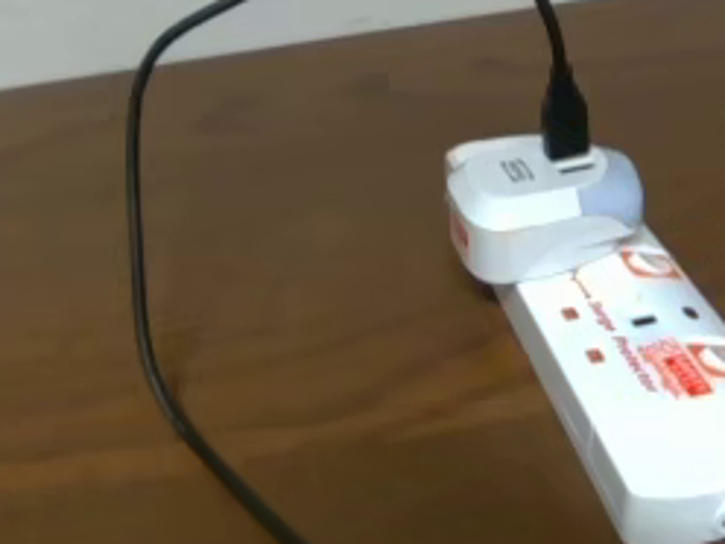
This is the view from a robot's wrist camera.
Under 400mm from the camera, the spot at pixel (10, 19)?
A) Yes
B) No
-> B
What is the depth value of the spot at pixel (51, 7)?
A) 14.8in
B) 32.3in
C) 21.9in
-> C
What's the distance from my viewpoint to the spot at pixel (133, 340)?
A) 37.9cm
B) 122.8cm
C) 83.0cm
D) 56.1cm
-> A
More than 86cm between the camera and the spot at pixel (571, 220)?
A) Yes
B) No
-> B
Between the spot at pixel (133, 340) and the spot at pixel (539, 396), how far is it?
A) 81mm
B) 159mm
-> B
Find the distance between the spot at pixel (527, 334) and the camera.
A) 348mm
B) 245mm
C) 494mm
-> A
